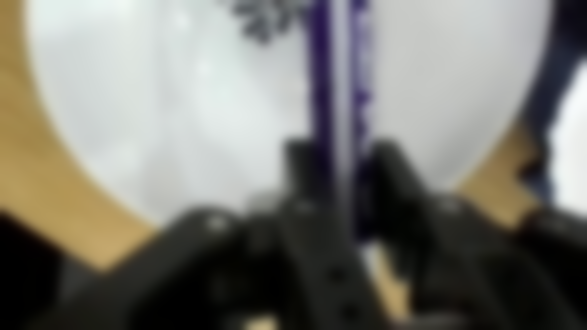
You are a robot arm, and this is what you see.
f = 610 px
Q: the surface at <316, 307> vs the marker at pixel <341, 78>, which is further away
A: The marker at pixel <341, 78>
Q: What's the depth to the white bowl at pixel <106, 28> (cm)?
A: 16.4 cm
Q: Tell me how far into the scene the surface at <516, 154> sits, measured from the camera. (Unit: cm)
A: 25.5 cm
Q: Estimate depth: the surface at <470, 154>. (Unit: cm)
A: 20.3 cm
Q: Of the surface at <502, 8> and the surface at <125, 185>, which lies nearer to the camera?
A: The surface at <125, 185>
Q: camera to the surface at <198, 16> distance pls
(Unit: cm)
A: 19.8 cm
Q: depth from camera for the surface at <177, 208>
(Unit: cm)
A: 17.8 cm
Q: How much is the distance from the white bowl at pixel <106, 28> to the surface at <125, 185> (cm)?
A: 4.4 cm
